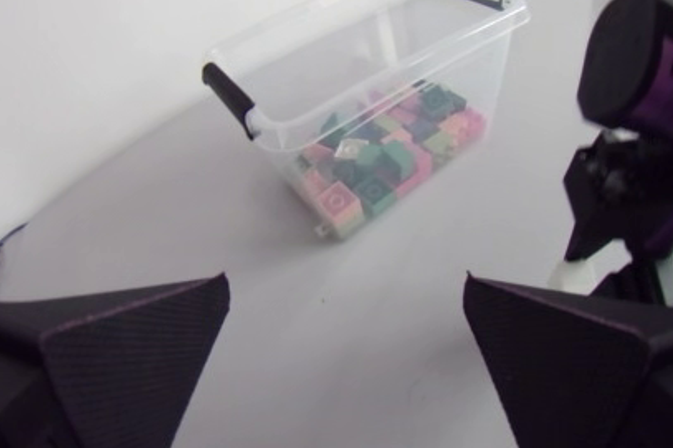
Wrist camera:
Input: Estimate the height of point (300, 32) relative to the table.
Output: It's 15.2 centimeters up.
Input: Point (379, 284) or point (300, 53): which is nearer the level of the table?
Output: Point (379, 284) is lower.
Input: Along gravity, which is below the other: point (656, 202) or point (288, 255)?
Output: It's point (288, 255).
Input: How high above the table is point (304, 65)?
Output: It's 11.4 centimeters up.
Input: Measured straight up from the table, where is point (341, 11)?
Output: It's 15.3 centimeters up.
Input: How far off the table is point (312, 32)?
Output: Its height is 14.5 centimeters.
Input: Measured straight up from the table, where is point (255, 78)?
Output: It's 13.1 centimeters up.
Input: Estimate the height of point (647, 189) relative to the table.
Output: Its height is 18.1 centimeters.
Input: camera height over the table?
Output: The camera is at 31.9 centimeters.
